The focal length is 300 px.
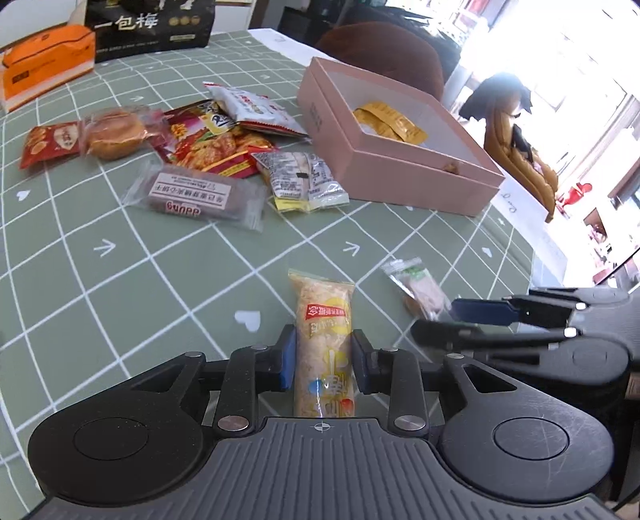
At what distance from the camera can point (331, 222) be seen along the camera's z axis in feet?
0.77

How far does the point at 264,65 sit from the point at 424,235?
381 millimetres

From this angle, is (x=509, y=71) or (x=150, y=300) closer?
(x=150, y=300)

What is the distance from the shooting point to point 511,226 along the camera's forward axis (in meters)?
0.37

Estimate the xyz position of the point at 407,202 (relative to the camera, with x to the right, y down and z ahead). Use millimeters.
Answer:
(85, -61, 281)

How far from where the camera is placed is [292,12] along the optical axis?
163.5cm

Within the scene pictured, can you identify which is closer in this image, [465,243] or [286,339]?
[286,339]

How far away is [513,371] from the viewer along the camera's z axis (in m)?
0.11

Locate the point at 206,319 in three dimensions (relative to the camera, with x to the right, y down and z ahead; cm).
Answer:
(-6.4, 3.0, 15.7)

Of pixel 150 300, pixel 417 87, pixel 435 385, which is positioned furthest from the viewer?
pixel 417 87

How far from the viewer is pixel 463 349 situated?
14.7 centimetres

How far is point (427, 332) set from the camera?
17.6 cm

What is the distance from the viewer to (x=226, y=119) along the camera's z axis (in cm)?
24.2

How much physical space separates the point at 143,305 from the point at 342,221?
16.1cm

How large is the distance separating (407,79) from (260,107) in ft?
2.74

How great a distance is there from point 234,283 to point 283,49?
0.55 meters

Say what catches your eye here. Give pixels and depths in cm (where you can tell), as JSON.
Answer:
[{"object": "orange tissue box", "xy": [43, 76]}, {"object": "brown cake bar", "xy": [196, 196], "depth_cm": 19.2}, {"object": "wrapped bun", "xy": [114, 133], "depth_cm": 18.7}, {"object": "open pink box", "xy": [400, 176], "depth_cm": 25.0}, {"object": "red bag", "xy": [211, 147], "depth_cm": 22.7}, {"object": "black bag", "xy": [147, 28]}]

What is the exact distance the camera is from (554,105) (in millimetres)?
2773
